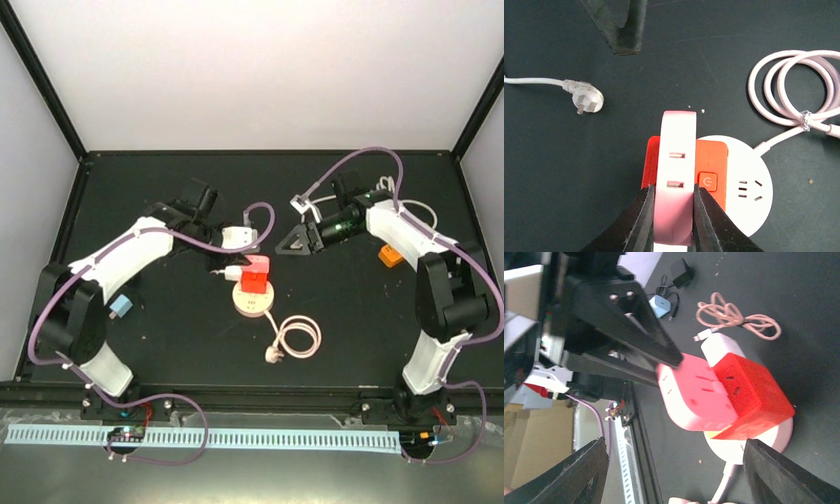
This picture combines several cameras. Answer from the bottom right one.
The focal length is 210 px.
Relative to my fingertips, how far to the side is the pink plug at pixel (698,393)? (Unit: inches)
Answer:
right 0.7 in
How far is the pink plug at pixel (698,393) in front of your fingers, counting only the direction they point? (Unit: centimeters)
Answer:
5.8 cm
